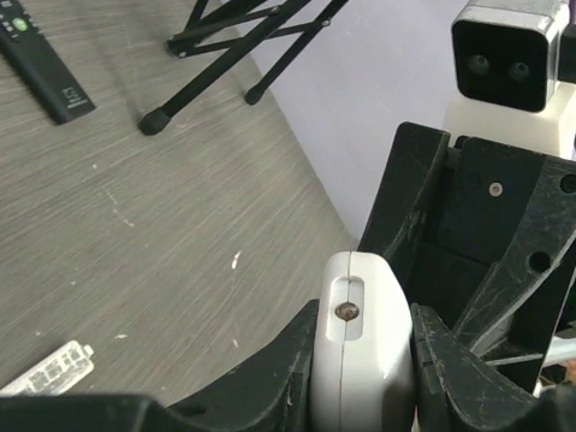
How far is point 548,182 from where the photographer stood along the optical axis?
185 mm

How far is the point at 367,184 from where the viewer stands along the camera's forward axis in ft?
2.62

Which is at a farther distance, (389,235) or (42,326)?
(42,326)

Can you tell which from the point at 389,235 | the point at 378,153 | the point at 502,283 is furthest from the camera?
the point at 378,153

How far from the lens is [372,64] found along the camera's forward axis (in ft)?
2.40

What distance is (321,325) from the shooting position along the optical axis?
0.11 meters

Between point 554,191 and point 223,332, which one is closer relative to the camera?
point 554,191

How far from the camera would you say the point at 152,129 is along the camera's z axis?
502 mm

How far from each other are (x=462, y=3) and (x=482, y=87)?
0.52 m

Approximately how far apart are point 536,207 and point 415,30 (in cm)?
57.7

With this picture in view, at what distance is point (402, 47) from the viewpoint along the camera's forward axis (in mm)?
712

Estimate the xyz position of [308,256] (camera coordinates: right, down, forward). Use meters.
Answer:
(0.029, 0.053, 0.673)

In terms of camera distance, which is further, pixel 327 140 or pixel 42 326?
pixel 327 140

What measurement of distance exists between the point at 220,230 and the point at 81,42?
0.667 feet

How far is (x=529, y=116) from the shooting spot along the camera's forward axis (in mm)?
214

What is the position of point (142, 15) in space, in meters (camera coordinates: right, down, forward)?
(-0.145, -0.206, 0.577)

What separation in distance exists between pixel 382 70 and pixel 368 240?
0.58 m

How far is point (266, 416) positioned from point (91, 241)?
1.227 feet

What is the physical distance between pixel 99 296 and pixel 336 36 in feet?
1.63

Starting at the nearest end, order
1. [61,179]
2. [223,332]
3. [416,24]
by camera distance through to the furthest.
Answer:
[61,179], [223,332], [416,24]

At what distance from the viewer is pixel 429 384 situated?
8.2 centimetres

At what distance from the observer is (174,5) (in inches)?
25.09

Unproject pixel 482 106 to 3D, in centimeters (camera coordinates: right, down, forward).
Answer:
(8.7, -4.9, 22.4)
